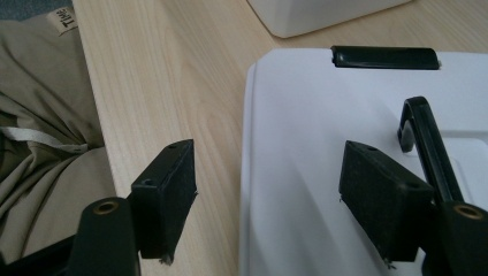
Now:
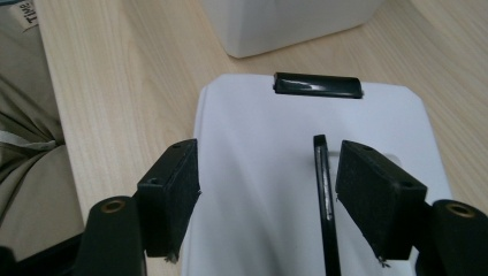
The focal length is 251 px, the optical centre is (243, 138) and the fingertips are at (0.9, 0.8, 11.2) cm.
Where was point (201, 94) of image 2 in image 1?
[250, 72]
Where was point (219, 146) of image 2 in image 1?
[271, 128]
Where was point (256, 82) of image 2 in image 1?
[311, 56]
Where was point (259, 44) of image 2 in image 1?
[307, 22]
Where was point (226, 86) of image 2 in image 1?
[278, 62]
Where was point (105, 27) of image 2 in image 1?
[141, 14]
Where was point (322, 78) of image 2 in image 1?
[390, 50]
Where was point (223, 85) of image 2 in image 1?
[275, 61]
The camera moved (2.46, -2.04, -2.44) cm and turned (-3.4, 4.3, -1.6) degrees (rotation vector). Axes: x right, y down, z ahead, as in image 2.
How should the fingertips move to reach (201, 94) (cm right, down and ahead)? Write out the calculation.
In image 1: (250, 72)
Lens distortion: small
Corrected for the turn = (250, 72) rotated by (3.4, -4.3, 1.6) degrees = (233, 56)
Shift in y = 56 - 94 = -38 px
Pixels from centre = 56 - 138 = -82 px
Depth = (focal length * move down - pixels from centre * move ahead) / shift = (251 * (-2.04) - (-82) * (-2.44)) / (-38) = (-512.04 - 200.08) / (-38) = -712.12 / (-38) = 18.7 cm
Right of the camera = (x - centre x) * depth / focal length = (201 - 243) * 18.7 / 251 = -3.1 cm
Down from the camera = (y - centre y) * depth / focal length = (94 - 138) * 18.7 / 251 = -3.3 cm
Offset = (right, down, depth) - fingertips = (-3.1, -3.3, 18.7) - (0.9, 0.8, 11.2) = (-4.0, -4.1, 7.5) cm
Between the fingers? no
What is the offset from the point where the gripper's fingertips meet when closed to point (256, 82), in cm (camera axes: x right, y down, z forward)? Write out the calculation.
In image 1: (311, 56)
Lens distortion: small
Corrected for the turn = (311, 56) rotated by (3.4, -4.3, 1.6) degrees = (295, 42)
Shift in y = 42 - 82 = -40 px
Pixels from centre = 42 - 138 = -96 px
Depth = (focal length * move down - pixels from centre * move ahead) / shift = (251 * (-2.04) - (-96) * (-2.44)) / (-40) = (-512.04 - 234.24) / (-40) = -746.28 / (-40) = 18.7 cm
Right of the camera = (x - centre x) * depth / focal length = (256 - 243) * 18.7 / 251 = 1.0 cm
Down from the camera = (y - centre y) * depth / focal length = (82 - 138) * 18.7 / 251 = -4.2 cm
Offset = (right, down, depth) - fingertips = (1.0, -4.2, 18.7) - (0.9, 0.8, 11.2) = (0.1, -5.0, 7.5) cm
Between the fingers? no
